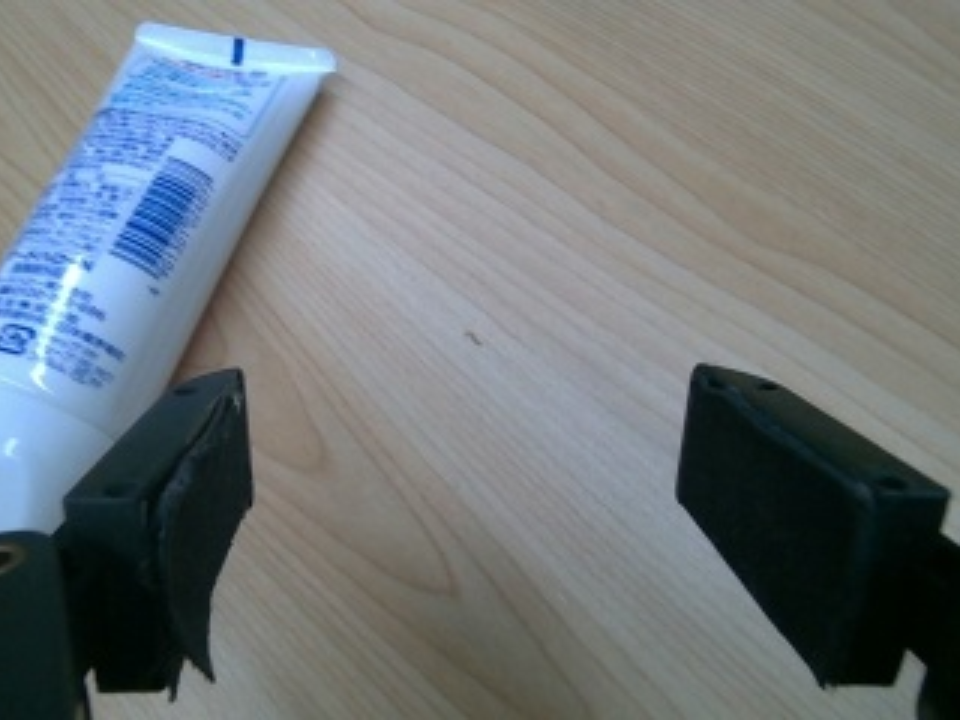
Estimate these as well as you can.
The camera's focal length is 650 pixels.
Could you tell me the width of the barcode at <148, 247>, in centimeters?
About 1.1 centimeters
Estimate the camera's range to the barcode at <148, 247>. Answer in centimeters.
About 13.8 centimeters
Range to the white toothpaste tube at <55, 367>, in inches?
About 4.8 inches
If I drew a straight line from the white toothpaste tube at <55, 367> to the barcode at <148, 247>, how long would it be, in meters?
About 0.032 meters
